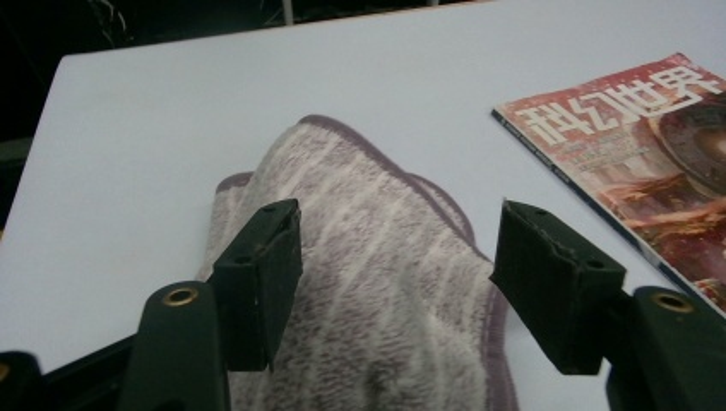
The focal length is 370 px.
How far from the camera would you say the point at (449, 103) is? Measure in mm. Approximately 288 mm
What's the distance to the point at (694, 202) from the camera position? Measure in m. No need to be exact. Approximately 0.21 m
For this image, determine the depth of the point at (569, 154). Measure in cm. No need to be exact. Approximately 24 cm
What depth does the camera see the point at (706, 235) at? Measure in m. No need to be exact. Approximately 0.20 m
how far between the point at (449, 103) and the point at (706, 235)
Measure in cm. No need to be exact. Approximately 18 cm
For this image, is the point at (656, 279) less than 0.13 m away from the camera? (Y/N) N
